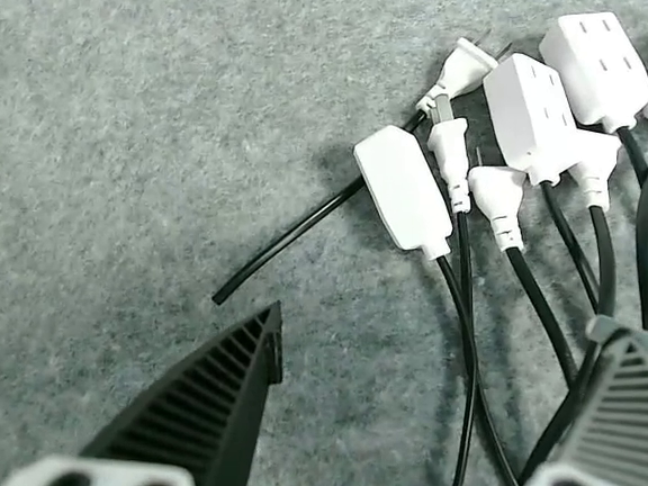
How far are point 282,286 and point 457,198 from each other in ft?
0.28

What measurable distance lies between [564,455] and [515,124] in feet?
0.54

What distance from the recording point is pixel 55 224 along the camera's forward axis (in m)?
0.25

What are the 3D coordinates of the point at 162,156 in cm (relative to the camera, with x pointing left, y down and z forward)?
(8.1, -4.3, 25.3)

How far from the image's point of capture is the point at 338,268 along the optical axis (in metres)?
0.23

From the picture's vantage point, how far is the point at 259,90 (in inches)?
10.26

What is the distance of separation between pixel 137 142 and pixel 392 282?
0.480 ft

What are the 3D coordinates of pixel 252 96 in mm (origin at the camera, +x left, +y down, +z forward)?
(37, -75, 260)

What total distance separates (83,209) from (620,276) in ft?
0.80

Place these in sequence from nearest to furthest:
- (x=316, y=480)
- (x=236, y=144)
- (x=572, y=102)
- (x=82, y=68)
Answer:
1. (x=316, y=480)
2. (x=572, y=102)
3. (x=236, y=144)
4. (x=82, y=68)

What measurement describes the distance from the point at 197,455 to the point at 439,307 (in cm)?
15.1

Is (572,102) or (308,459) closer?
(308,459)

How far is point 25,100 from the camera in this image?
0.893 ft

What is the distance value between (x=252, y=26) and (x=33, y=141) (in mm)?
130

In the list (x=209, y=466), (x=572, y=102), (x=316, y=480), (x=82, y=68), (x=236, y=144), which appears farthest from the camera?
(x=82, y=68)

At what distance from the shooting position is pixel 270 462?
0.20 metres

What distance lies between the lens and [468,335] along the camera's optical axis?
207 mm

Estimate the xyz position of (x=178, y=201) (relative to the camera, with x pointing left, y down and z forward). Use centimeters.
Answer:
(7.0, -2.0, 24.4)

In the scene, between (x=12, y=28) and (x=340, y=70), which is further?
(x=12, y=28)

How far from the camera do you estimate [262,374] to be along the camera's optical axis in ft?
0.38

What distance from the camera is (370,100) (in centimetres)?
25.3

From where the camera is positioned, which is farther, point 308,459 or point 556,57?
point 556,57

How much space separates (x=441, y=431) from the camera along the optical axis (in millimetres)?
202
